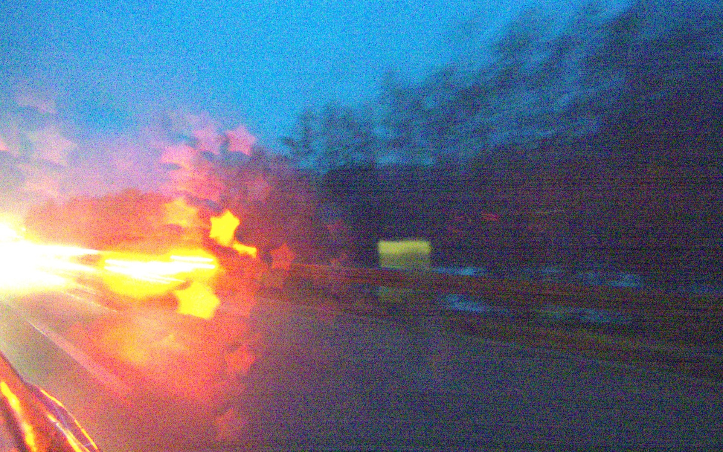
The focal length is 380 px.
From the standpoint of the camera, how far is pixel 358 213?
40.4m

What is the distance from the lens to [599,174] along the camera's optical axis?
67.6ft

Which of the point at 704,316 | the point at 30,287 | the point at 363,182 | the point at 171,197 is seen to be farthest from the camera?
the point at 171,197

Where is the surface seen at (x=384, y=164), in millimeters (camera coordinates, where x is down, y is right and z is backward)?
(-6097, 2993, -39138)

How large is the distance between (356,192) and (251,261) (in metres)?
32.1

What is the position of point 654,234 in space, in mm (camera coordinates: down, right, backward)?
(481, 15380, -19374)

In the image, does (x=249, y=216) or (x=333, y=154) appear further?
(x=249, y=216)

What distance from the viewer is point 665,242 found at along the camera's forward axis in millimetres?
19146

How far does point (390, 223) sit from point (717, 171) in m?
21.6

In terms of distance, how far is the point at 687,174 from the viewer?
15872mm

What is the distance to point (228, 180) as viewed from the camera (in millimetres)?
48358

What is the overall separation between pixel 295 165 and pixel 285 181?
2011mm

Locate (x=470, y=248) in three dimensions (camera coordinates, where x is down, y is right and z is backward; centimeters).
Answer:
(137, 693, -2283)

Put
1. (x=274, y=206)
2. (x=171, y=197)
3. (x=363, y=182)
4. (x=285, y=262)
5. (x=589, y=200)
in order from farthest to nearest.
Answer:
(x=171, y=197) → (x=363, y=182) → (x=274, y=206) → (x=589, y=200) → (x=285, y=262)

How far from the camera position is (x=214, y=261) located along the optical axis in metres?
6.81

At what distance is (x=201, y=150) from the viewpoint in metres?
48.8

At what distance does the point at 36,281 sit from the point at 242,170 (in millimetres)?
35439

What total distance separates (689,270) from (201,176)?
152 ft

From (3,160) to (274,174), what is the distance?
4066 centimetres

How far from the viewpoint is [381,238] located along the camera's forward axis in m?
34.0

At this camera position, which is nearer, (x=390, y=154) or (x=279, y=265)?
(x=279, y=265)

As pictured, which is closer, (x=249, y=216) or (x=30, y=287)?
(x=30, y=287)

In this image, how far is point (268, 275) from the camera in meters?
9.19
